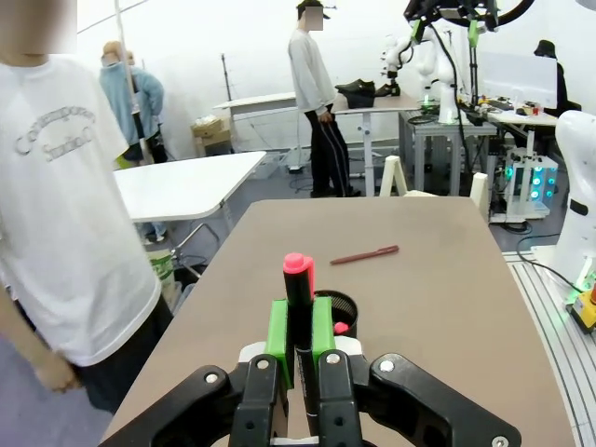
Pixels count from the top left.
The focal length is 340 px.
- How far does the point at [83, 355] lie from the point of view of this shot?
1) 1.37 metres
2) 0.83 metres
3) 0.50 metres
4) 2.26 metres
- 3) 0.50 metres
- From the camera's point of view, is the point at [266, 16] more than 2 metres away?
1) Yes
2) No
- 1) Yes
- Tell me how much more distant the point at [155, 39] is than the point at [492, 37].
1) 0.43 metres
2) 0.68 metres
- 2) 0.68 metres
- What depth does the camera see the point at [160, 378] at?
1) 0.29 metres
2) 0.44 metres
- 2) 0.44 metres
- Say the depth of the point at [369, 132].
1) 2.20 metres
2) 0.71 metres
3) 1.25 metres
- 1) 2.20 metres
- What is the distance between the camera and the point at [340, 354]?
1) 0.01 metres
2) 0.11 metres
3) 0.02 metres
4) 0.05 metres
- 2) 0.11 metres
